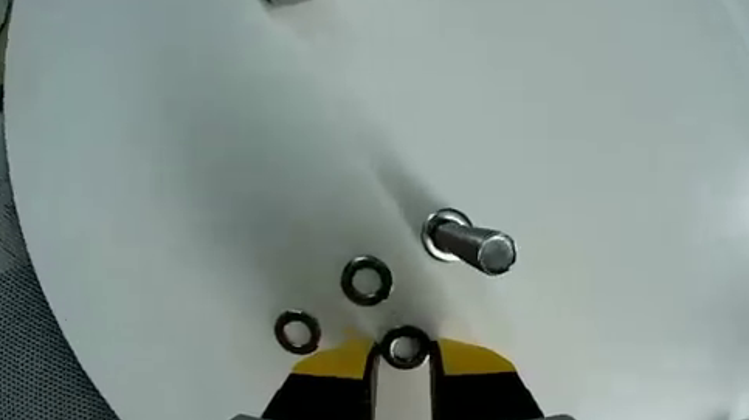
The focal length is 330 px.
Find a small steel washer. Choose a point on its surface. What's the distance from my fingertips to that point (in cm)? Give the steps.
Where the fingertips would meet: pixel (412, 332), depth ≈ 12.8 cm
Small steel washer: pixel (365, 262), depth ≈ 12.1 cm
Forward = object depth - fingertip depth = 12.1 - 12.8 = -0.7 cm
Right of the fingertips ≈ -1.9 cm
Down from the fingertips ≈ -3.1 cm
Total distance = √(forward² + right² + down²) = √((-0.7)² + (-1.9)² + (-3.1)²) = 3.7 cm
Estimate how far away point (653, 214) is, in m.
0.128
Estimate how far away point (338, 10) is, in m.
0.126
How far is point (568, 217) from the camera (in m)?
0.126
